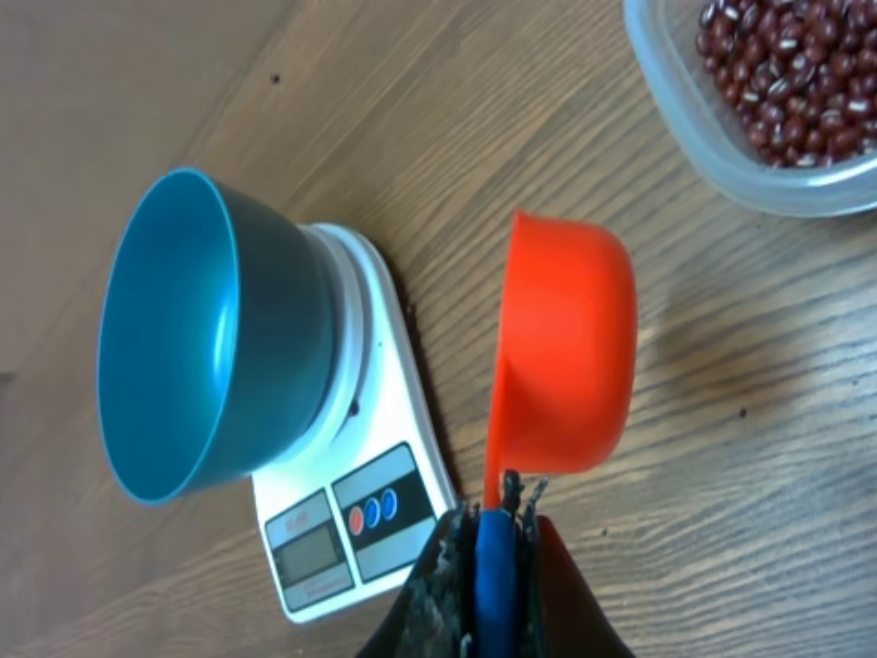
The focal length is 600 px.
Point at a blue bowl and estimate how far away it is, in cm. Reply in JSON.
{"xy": [216, 344], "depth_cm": 37.6}
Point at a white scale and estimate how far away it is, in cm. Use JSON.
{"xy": [355, 492], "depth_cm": 31.5}
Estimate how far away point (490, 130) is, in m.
0.315
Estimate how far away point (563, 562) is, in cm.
7.4
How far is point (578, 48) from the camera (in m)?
0.285
